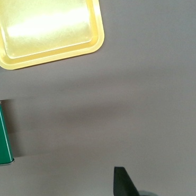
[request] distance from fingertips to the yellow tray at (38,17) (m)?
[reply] 0.414 m.
